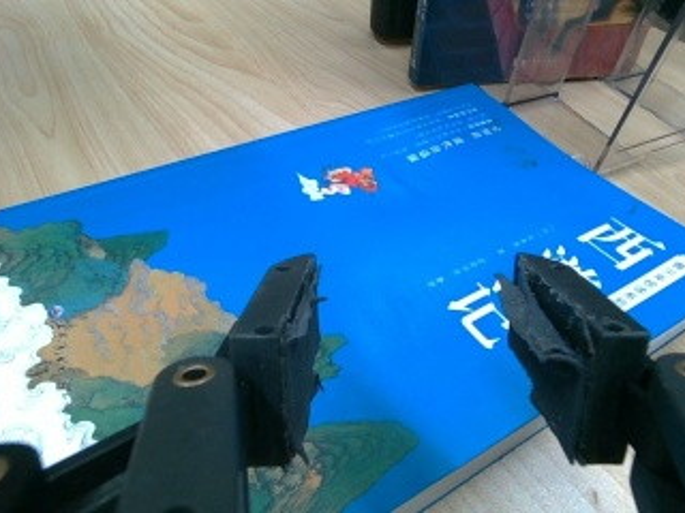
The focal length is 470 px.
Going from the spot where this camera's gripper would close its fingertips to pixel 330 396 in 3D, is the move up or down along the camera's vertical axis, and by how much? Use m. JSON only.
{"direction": "down", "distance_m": 0.035}

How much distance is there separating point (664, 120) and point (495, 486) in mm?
273

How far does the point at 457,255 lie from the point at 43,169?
0.216 meters

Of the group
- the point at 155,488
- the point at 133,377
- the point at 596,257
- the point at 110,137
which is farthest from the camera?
the point at 110,137

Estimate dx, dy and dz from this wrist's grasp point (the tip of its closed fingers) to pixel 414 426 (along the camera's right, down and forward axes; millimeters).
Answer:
(4, 42, 20)

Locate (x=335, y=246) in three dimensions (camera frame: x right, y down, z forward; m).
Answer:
(-0.002, -0.004, 0.178)

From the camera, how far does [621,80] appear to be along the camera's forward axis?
32.5 cm

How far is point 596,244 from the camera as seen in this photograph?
17.3 centimetres

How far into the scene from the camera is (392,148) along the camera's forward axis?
0.220 metres

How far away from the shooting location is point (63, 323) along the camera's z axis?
0.508 ft

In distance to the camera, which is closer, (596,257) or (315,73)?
(596,257)

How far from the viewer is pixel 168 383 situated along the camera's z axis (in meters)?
0.067

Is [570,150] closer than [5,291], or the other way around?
[5,291]

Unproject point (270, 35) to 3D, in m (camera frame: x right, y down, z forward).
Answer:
(-0.054, -0.169, 0.359)

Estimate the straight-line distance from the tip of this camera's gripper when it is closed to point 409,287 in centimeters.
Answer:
5.4

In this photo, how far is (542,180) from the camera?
202mm

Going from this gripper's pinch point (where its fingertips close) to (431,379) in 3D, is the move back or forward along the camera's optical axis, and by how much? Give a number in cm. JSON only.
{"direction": "forward", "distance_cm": 2.9}

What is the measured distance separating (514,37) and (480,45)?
24 mm

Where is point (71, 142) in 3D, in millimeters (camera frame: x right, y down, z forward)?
(-148, -63, 266)

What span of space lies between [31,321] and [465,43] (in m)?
0.274

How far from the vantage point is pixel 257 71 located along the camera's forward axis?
1.061ft

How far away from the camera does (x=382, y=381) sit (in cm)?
14.1

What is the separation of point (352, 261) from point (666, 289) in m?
0.112

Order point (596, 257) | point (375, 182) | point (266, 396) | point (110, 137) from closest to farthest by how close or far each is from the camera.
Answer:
1. point (266, 396)
2. point (596, 257)
3. point (375, 182)
4. point (110, 137)

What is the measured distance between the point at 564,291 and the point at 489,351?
71mm

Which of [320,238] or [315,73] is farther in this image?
[315,73]

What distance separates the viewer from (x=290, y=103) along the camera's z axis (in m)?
0.299
